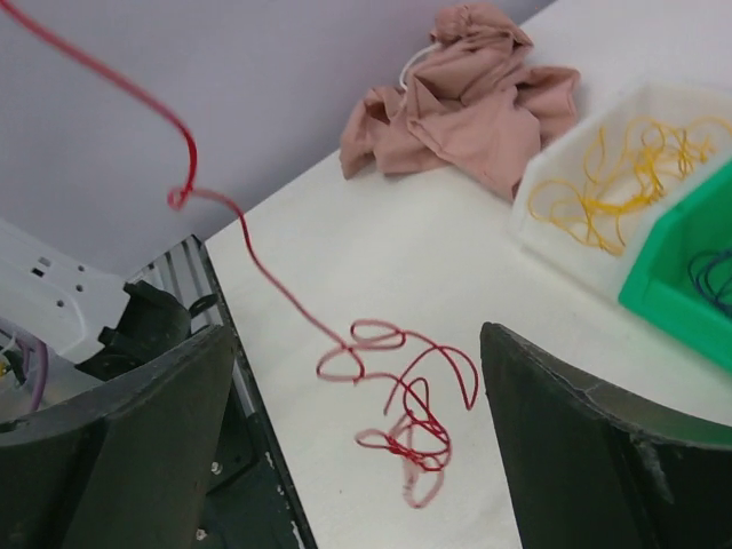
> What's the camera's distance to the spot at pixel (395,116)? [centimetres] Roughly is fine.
Looks like 63 cm.
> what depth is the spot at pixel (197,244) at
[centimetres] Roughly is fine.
Close to 71 cm.
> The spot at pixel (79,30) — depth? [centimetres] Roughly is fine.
About 55 cm.
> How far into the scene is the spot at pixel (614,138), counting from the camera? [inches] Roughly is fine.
Depth: 17 in.
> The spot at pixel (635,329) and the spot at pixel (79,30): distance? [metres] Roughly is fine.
It's about 0.64 m.
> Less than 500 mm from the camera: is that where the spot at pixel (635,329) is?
yes
